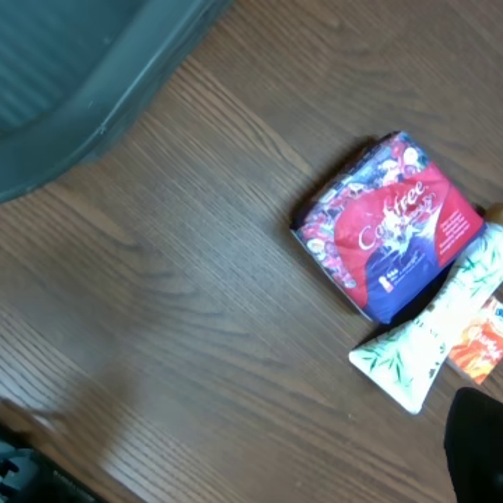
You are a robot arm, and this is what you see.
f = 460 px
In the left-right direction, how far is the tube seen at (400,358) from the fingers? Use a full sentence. Laterally, the tube lies away from the gripper tips by 17.6 cm right.
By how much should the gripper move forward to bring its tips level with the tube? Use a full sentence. The forward distance from the fingertips along the tool axis to the tube is 25.0 cm.
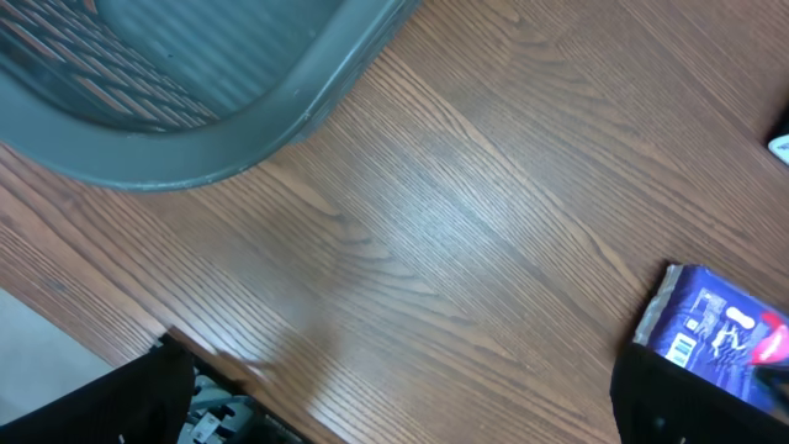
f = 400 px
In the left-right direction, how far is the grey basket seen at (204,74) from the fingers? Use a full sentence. Laterally, the grey basket lies away from the gripper tips by 18.8 cm left.
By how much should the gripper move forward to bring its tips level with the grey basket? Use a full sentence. The forward distance from the fingertips along the tool axis to the grey basket is 34.2 cm.
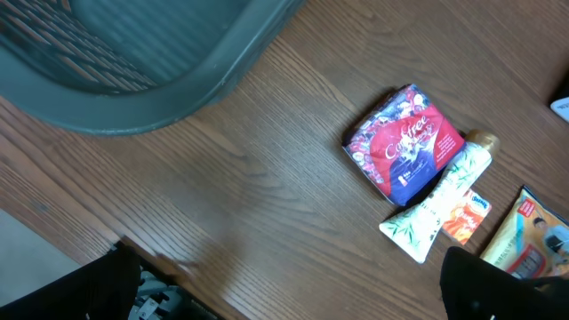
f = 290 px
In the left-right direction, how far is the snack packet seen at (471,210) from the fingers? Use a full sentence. Laterally, the snack packet seen at (471,210) lies away from the gripper tips by 27.6 cm right.
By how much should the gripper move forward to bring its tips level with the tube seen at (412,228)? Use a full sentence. The forward distance from the fingertips along the tool axis to the tube is 25.1 cm.
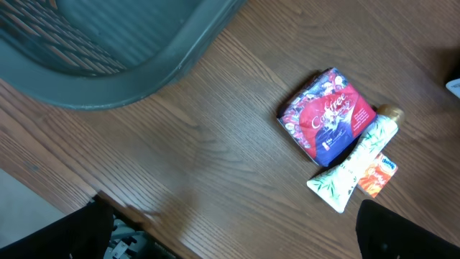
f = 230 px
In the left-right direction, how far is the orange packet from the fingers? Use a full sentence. Laterally, the orange packet lies away from the gripper tips by 27.8 cm right.
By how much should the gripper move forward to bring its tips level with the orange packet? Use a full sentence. The forward distance from the fingertips along the tool axis to the orange packet is 28.1 cm.
